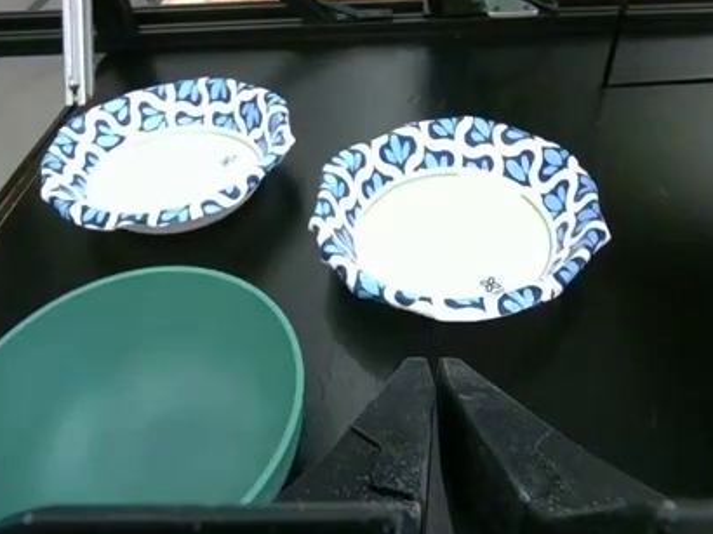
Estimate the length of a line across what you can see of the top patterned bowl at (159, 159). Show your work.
True size: about 17.1 cm
Edges: (42, 180), (290, 136)
Size in the image = sqrt((290 - 42)^2 + (180 - 136)^2) = 252 px
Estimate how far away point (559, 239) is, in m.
0.358
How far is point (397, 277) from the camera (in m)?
0.358
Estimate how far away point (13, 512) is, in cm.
24.1
